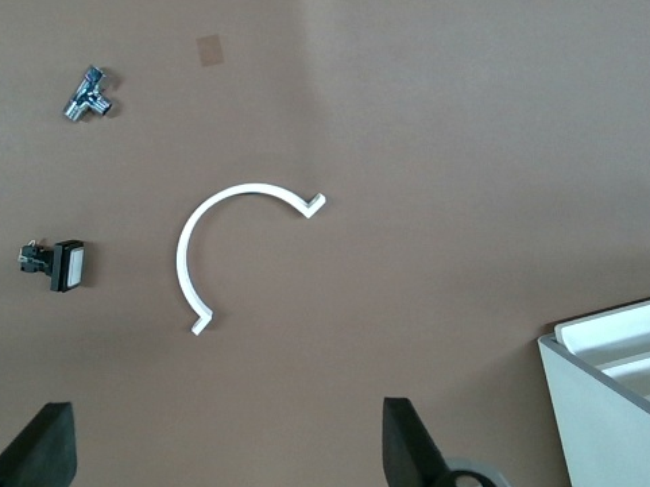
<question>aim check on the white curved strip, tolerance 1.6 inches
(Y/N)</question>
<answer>N</answer>
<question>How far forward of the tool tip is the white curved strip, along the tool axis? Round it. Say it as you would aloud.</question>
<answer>fifteen inches</answer>
